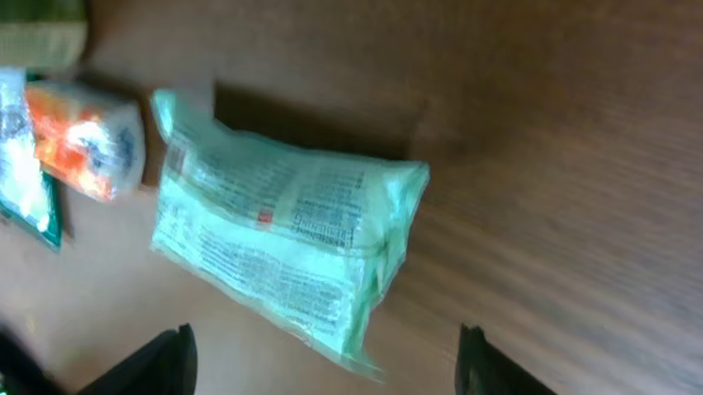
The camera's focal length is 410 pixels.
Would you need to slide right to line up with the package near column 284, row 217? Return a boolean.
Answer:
False
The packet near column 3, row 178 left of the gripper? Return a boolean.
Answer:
True
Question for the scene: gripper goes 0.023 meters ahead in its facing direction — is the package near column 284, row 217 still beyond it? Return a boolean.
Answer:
True
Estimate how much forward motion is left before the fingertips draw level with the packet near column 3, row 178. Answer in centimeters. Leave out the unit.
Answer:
21.0
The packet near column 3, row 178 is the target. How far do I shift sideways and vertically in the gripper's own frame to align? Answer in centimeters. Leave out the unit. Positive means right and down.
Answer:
[-23.4, 3.7]
